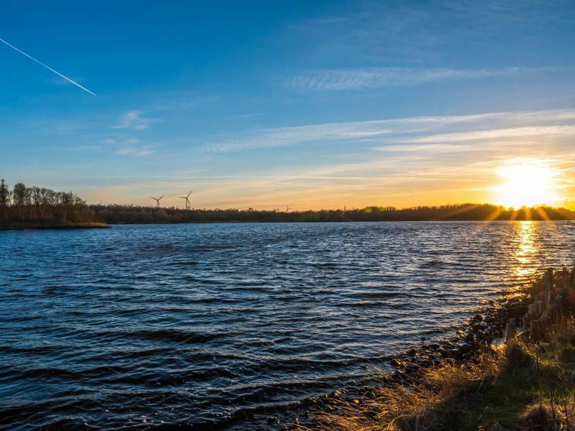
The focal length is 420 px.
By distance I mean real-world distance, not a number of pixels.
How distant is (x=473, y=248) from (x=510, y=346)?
5186 cm

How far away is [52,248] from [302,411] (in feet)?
214

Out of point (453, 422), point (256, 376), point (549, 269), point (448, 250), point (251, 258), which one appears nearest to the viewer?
point (453, 422)

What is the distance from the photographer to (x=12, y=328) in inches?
698

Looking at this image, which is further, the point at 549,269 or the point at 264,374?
the point at 549,269

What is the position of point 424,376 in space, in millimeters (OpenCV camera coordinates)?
(3807, 4467, 11594)

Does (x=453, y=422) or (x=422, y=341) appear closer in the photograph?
(x=453, y=422)

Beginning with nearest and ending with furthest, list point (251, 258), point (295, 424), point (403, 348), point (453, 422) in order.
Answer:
point (453, 422) < point (295, 424) < point (403, 348) < point (251, 258)

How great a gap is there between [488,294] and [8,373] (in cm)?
2359

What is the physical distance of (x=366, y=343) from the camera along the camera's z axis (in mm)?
15008

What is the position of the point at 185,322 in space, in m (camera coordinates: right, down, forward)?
(-4.49, 4.71, 18.28)

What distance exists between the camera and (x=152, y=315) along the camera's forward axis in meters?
19.7

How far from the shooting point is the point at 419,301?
2228 cm

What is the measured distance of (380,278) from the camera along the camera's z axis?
30625mm

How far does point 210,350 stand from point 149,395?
3.63 m

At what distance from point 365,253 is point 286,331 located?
36.1 meters

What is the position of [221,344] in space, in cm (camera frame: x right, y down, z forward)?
(-243, 472, 1524)

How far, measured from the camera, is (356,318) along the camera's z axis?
18.6m

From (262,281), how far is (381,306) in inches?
429

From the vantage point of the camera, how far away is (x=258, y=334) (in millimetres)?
16359

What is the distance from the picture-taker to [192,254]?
5188cm

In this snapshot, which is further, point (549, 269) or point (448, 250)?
point (448, 250)

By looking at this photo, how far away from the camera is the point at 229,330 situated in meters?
16.9
